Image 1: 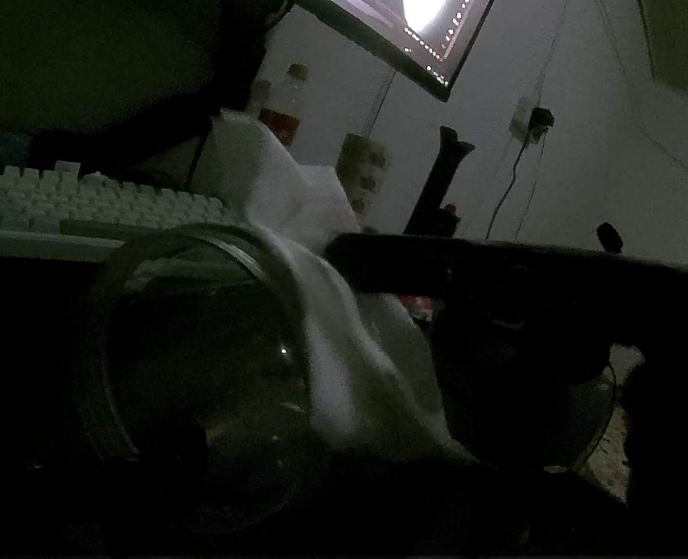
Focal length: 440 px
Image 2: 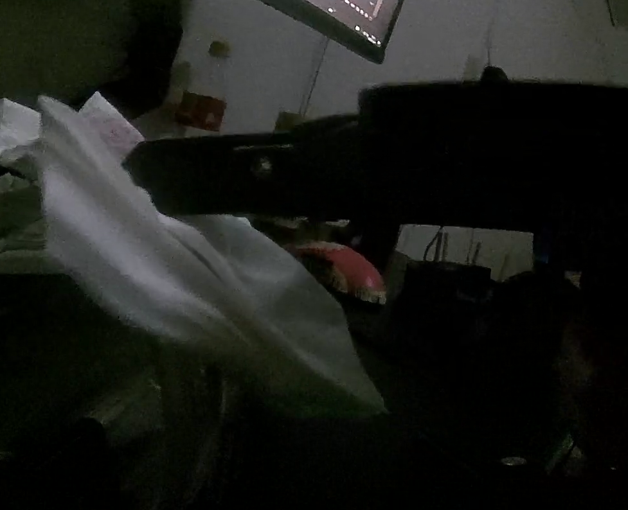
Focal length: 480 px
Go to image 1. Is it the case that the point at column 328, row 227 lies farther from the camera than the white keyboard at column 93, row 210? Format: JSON {"value": false}
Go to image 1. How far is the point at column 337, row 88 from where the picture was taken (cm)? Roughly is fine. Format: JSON {"value_cm": 72}
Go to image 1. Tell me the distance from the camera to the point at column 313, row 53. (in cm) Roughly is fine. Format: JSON {"value_cm": 66}
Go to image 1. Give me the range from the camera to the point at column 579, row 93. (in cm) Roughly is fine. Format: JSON {"value_cm": 131}
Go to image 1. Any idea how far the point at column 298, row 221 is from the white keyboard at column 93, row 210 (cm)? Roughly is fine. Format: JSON {"value_cm": 23}
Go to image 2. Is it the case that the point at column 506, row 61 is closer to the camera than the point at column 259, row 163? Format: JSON {"value": false}
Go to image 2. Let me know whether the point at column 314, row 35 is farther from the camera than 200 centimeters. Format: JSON {"value": false}
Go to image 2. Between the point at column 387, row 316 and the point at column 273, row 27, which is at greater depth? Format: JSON {"value": "point at column 273, row 27"}
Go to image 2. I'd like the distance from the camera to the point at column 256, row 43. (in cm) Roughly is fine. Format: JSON {"value_cm": 70}
